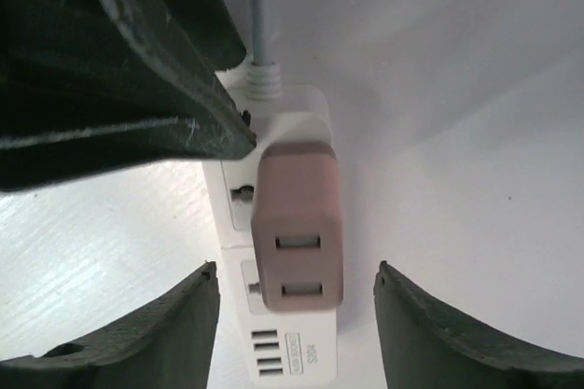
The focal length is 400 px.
> Would the white strip at column 295, row 360 lead if the white strip at column 295, row 360 and the pink plug at column 299, row 228 got reeled in toward the camera together?
No
> Treated as a south-up map, would the white strip at column 295, row 360 lie to the north of the pink plug at column 299, row 228?
Yes
